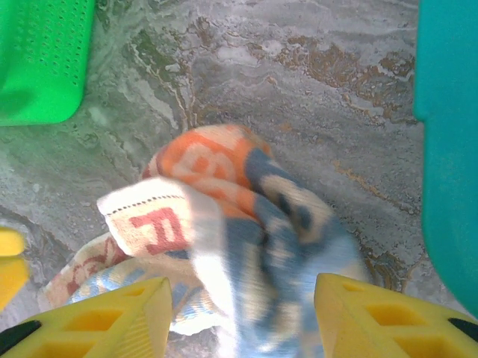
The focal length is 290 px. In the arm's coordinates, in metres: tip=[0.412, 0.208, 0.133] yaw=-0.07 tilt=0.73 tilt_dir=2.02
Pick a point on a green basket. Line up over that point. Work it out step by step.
Green basket: at (45, 33)
Where the gripper would land: (290, 268)
Error right in the picture: about -0.202 m
Error up in the picture: about 0.189 m
Picture right, in the arm's axes = (cos(yaw), sin(yaw)) = (cos(-0.07), sin(-0.07)) = (0.998, -0.070)
Picture up, in the arm's axes = (-sin(yaw), cos(yaw)) = (0.070, 0.998)
Move = error right * picture right + error up * picture up = -0.202 * (0.998, -0.070) + 0.189 * (0.070, 0.998) = (-0.188, 0.203) m
Goal = tip + move = (0.412, 0.208) + (-0.188, 0.203) = (0.224, 0.411) m
Distance to move = sqrt((-0.188)^2 + 0.203^2) = 0.277 m
Already lined up (within 0.02 m)? 0.277 >= 0.02, so no
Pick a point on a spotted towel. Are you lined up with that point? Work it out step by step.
Spotted towel: at (264, 260)
Where the gripper would land: (290, 268)
Error right in the picture: about -0.011 m
Error up in the picture: about 0.004 m
Picture right, in the arm's axes = (cos(yaw), sin(yaw)) = (cos(-0.07), sin(-0.07)) = (0.998, -0.070)
Picture up, in the arm's axes = (-sin(yaw), cos(yaw)) = (0.070, 0.998)
Move = error right * picture right + error up * picture up = -0.011 * (0.998, -0.070) + 0.004 * (0.070, 0.998) = (-0.011, 0.005) m
Goal = tip + move = (0.412, 0.208) + (-0.011, 0.005) = (0.401, 0.213) m
Distance to move = sqrt((-0.011)^2 + 0.005^2) = 0.012 m
Lined up (within 0.02 m)? 0.012 < 0.02, so yes
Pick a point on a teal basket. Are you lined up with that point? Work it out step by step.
Teal basket: at (445, 104)
Where the gripper would land: (290, 268)
Error right in the picture: about 0.062 m
Error up in the picture: about 0.054 m
Picture right, in the arm's axes = (cos(yaw), sin(yaw)) = (cos(-0.07), sin(-0.07)) = (0.998, -0.070)
Picture up, in the arm's axes = (-sin(yaw), cos(yaw)) = (0.070, 0.998)
Move = error right * picture right + error up * picture up = 0.062 * (0.998, -0.070) + 0.054 * (0.070, 0.998) = (0.066, 0.050) m
Goal = tip + move = (0.412, 0.208) + (0.066, 0.050) = (0.478, 0.258) m
Distance to move = sqrt(0.066^2 + 0.050^2) = 0.083 m
Lined up (within 0.02 m)? 0.083 >= 0.02, so no
